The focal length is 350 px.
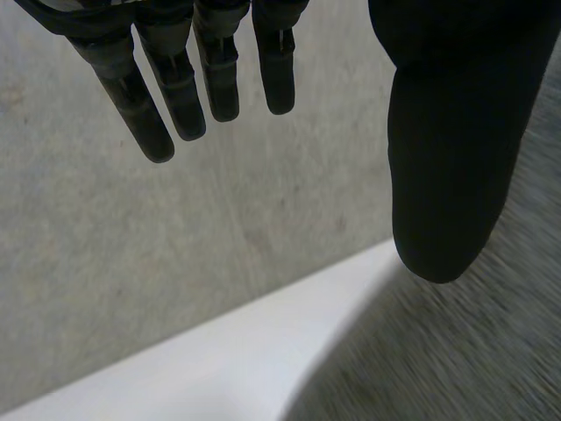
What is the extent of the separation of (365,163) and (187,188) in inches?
14.70

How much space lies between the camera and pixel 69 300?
19.52 inches

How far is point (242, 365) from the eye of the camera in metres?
0.441

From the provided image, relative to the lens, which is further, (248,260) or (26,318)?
(248,260)

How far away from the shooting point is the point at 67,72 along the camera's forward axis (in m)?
0.493

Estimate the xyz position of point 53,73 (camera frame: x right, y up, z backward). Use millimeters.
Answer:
(-325, 200, -486)

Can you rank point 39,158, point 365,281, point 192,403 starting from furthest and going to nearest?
point 365,281 > point 39,158 > point 192,403

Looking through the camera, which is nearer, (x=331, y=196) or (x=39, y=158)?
(x=39, y=158)

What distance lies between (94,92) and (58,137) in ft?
0.276

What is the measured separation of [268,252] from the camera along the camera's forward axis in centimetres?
63.1

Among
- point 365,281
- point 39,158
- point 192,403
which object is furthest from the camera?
point 365,281

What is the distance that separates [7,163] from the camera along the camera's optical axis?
0.463 m

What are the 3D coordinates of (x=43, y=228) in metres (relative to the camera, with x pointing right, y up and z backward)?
(-0.336, -0.021, -0.481)

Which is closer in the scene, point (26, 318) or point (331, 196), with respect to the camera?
point (26, 318)

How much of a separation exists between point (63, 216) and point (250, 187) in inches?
11.46

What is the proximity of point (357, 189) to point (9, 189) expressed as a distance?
1.924 ft

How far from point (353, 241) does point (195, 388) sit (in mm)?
422

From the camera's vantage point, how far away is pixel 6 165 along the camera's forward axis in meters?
0.463

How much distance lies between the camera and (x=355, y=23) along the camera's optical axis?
28.17 inches

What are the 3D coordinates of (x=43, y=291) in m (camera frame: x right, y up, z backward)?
(-0.336, -0.111, -0.482)

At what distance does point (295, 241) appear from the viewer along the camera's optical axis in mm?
656

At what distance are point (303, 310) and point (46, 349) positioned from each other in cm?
37.6

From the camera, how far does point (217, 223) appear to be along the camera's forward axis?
0.591m
